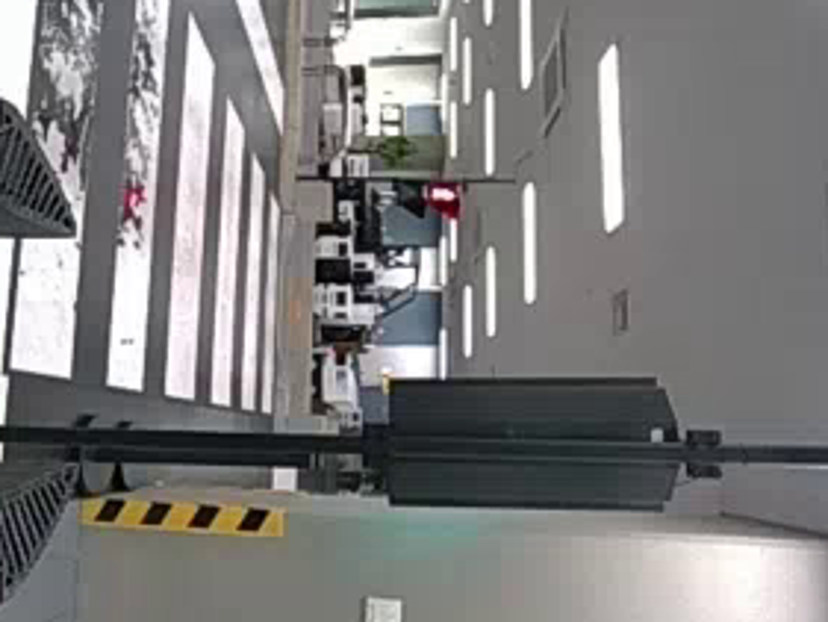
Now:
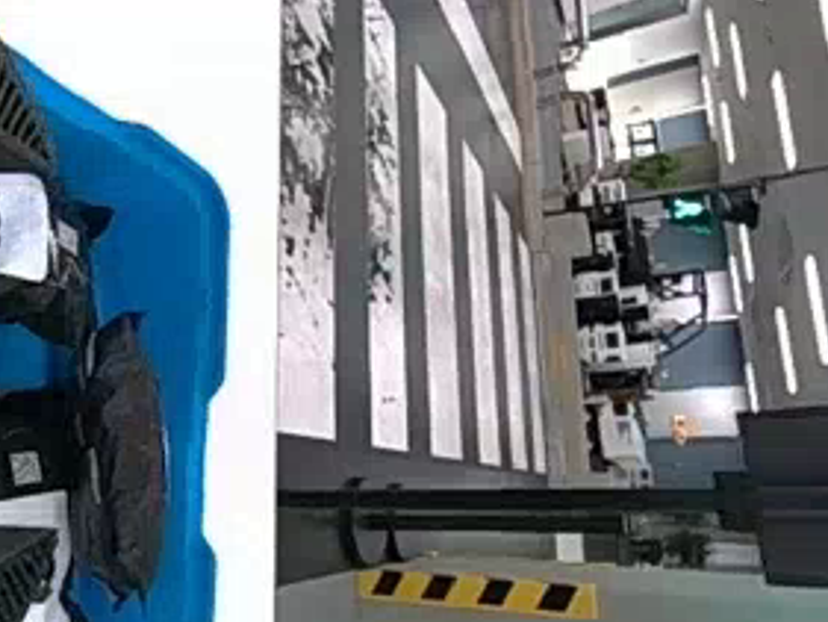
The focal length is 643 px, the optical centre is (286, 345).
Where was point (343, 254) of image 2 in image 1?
[94, 198]
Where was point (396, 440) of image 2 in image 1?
[131, 381]
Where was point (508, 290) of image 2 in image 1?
[255, 244]
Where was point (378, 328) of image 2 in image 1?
[124, 273]
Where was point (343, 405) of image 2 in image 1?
[81, 346]
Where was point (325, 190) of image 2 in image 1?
[81, 130]
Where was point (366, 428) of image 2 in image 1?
[103, 369]
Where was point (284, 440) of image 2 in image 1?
[19, 379]
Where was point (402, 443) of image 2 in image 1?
[136, 383]
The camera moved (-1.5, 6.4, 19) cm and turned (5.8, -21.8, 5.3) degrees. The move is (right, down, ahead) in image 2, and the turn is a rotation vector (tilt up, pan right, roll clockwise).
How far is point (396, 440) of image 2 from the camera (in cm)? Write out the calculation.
In image 1: (131, 381)
Lens distortion: small
Corrected for the turn = (131, 381) rotated by (-5.8, 21.8, -5.3) degrees = (386, 449)
Disparity in x = 386 − 396 = -10 px
Pixels from centre = 386 − 286 = 100 px
Depth = (focal length × move right − pixels from centre × move ahead) ÷ disparity = (643 × (-1.5) − 100 × 19) ÷ (-10) = (-964.5 − 1900) ÷ (-10) = -2864.5 ÷ (-10) = 286.4 cm
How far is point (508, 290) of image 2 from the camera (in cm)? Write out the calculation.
In image 1: (255, 244)
Lens distortion: small
Corrected for the turn = (255, 244) rotated by (-5.8, 21.8, -5.3) degrees = (500, 299)
Disparity in y = 299 − 290 = 9 px, too small to triangulate
Depth by eye ≈ 526.4 cm
